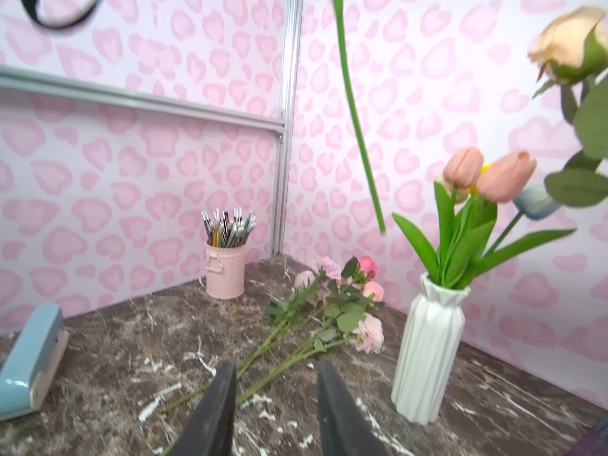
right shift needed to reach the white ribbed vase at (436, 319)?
yes
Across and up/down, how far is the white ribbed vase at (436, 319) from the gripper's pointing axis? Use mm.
190 right, then 138 down
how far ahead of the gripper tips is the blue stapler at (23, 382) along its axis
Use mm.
129
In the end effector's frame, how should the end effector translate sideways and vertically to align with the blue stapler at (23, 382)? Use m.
0.300 left, then 0.198 down
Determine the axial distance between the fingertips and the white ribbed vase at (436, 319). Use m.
0.167
